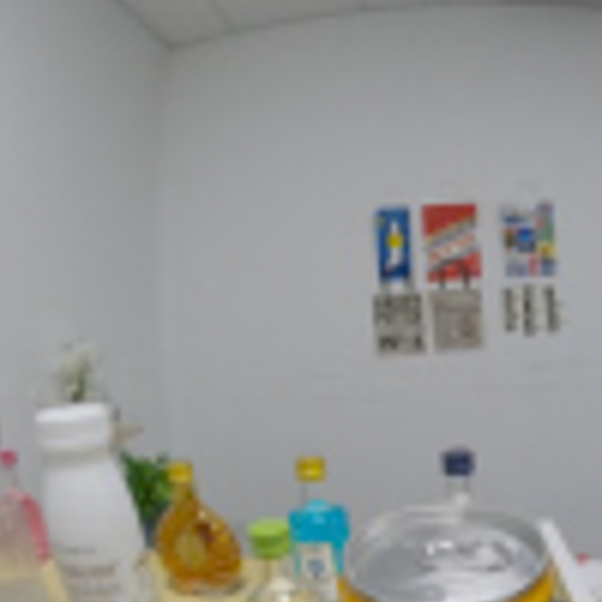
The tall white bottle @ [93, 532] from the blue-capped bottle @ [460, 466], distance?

Approx. 0.20 m.

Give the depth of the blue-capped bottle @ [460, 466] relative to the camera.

Approx. 0.28 m.

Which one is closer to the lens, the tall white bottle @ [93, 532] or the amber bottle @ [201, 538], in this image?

The tall white bottle.

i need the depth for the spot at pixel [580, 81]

Approx. 1.81 m.

